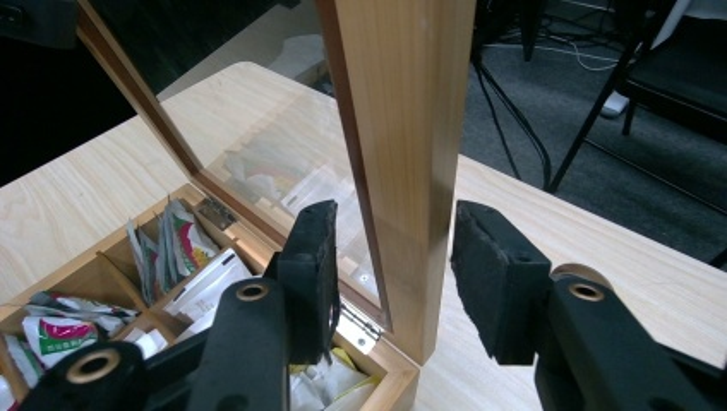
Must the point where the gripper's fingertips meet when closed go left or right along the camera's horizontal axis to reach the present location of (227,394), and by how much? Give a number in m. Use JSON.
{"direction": "left", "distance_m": 0.026}

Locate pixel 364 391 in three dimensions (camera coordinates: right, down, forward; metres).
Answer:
(0.001, 0.104, 0.207)

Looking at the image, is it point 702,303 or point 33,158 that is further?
point 33,158

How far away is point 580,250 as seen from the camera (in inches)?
12.79

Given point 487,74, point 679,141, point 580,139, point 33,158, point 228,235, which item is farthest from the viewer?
point 487,74

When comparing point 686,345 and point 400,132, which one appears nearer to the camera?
point 400,132

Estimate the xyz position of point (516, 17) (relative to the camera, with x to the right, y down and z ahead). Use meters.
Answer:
(0.796, -0.966, 1.910)

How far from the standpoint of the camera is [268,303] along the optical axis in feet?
0.215

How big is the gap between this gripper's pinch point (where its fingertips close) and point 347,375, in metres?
0.147

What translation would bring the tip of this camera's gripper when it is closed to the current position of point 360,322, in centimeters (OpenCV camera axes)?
(-1.0, 6.2, 10.3)

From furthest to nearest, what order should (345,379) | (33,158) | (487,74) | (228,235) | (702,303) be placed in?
(487,74) → (33,158) → (702,303) → (228,235) → (345,379)

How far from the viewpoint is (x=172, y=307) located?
0.237m

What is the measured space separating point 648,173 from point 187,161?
121.7 centimetres

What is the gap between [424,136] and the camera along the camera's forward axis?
2.56 inches

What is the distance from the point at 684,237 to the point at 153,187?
4.359 feet

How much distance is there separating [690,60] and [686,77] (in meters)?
0.082

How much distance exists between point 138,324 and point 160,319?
12mm

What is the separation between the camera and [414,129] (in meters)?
0.065

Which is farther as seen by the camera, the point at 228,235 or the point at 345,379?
the point at 228,235

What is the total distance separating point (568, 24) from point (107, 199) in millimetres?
2170

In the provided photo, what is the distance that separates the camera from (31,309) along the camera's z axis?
0.238 m

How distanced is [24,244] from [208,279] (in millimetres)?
262

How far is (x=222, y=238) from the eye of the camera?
27.7cm

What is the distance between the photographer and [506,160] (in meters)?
1.301

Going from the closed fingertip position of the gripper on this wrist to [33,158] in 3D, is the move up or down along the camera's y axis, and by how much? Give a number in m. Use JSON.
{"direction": "up", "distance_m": 0.109}

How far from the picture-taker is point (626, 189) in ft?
3.878

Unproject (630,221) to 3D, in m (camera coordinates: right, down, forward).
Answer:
(0.797, 0.050, 1.102)
